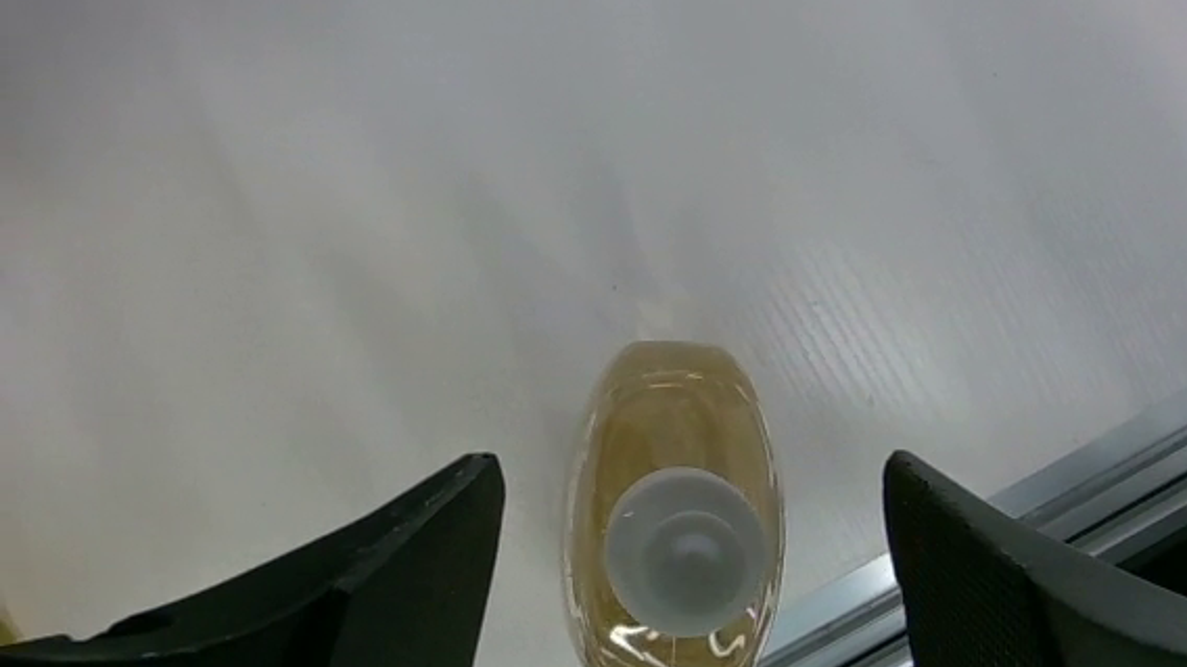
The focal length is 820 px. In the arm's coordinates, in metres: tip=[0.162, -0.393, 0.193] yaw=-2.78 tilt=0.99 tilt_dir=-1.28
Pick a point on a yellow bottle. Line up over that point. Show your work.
Yellow bottle: pixel (676, 525)
Going straight down, the gripper lands at: (684, 474)
Error right in the image ≈ -0.002 m
Error up in the image ≈ -0.009 m
Image right, in the arm's axes = (cos(yaw), sin(yaw)) = (cos(-2.78), sin(-2.78)) = (-0.935, -0.354)
Image up, in the arm's axes = (-sin(yaw), cos(yaw)) = (0.354, -0.935)
Move = error right × image right + error up × image up = -0.002 × (-0.935, -0.354) + (-0.009) × (0.354, -0.935) = (-0.001, 0.009) m
Goal = tip + move = (0.162, -0.393) + (-0.001, 0.009) = (0.161, -0.384) m
Length of the move = √((-0.001)² + 0.009²) = 0.009 m
Lined up to begin with (within 0.02 m)? 0.009 < 0.02, so yes
